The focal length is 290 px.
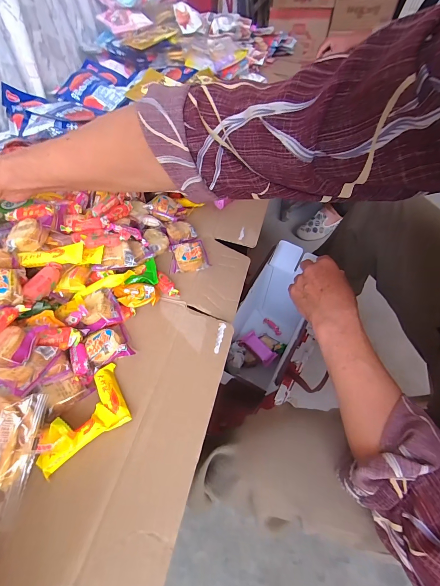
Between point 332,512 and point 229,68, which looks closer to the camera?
point 332,512

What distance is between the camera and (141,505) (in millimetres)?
267

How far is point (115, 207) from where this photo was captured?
0.430m

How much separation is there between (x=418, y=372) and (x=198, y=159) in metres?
0.891

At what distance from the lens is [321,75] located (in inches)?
7.71

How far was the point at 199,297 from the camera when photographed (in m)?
0.409

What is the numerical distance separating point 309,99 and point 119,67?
2.828ft

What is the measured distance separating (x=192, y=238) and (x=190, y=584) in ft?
2.186

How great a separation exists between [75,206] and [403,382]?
921 mm

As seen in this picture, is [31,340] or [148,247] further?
[148,247]

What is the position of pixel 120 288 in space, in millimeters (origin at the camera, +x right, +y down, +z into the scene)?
(-130, -6, 374)

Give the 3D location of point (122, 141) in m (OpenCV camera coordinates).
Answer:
(-0.088, -0.136, 0.258)

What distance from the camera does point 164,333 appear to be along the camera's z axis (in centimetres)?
36.9

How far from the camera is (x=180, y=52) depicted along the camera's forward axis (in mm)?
804

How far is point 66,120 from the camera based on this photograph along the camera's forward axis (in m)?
0.605

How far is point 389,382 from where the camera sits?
28.7 centimetres

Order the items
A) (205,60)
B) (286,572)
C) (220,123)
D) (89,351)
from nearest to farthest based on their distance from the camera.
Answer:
(220,123) < (89,351) < (286,572) < (205,60)

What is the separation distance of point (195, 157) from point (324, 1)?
8.926 feet

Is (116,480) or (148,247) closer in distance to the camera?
(116,480)

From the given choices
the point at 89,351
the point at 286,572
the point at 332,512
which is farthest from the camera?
the point at 286,572

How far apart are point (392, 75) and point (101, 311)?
0.328 m

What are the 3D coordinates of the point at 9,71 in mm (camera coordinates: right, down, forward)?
(-472, -496, 645)

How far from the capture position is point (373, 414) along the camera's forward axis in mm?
272
